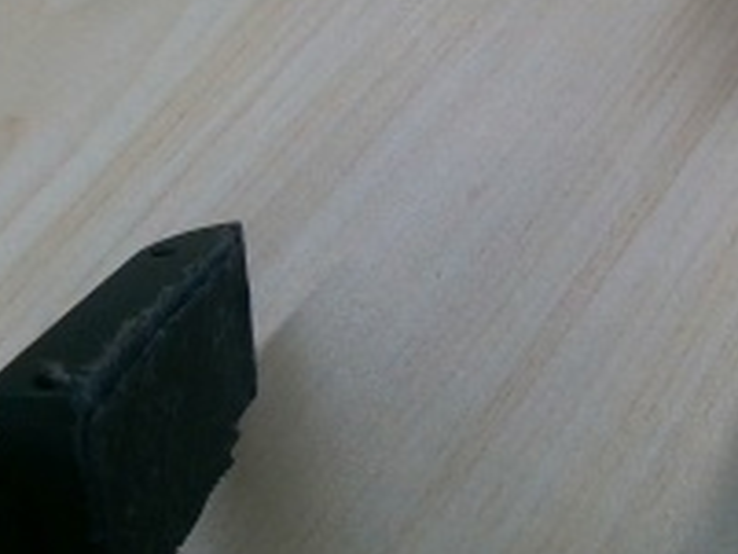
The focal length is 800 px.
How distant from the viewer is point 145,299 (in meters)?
0.075

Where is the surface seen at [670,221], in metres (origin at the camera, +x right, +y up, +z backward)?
(0.043, 0.008, -0.109)

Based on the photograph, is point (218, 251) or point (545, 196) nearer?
point (218, 251)

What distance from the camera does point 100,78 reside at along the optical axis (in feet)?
0.435

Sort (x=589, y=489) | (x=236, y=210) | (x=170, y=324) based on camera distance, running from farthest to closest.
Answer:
(x=236, y=210) → (x=589, y=489) → (x=170, y=324)

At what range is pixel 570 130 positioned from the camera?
0.117 metres

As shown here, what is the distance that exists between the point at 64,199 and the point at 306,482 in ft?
0.184

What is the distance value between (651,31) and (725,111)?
19 millimetres

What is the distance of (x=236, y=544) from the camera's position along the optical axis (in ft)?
0.328

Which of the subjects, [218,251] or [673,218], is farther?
[673,218]

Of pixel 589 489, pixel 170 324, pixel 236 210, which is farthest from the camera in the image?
pixel 236 210

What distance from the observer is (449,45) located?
127 millimetres

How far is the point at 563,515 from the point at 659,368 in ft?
0.074

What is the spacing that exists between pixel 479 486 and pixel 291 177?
0.171 feet

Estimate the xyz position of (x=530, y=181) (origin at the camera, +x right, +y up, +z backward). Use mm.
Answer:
(24, 14, -115)

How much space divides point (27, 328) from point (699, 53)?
4.21 inches

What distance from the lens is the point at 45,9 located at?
0.141 meters

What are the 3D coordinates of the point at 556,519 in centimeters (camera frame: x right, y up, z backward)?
(2.3, -2.9, -9.5)

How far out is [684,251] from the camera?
0.107m

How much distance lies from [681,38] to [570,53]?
1.9 centimetres

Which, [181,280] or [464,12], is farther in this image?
[464,12]

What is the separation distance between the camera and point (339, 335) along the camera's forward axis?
109 mm

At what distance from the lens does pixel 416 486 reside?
0.099 meters
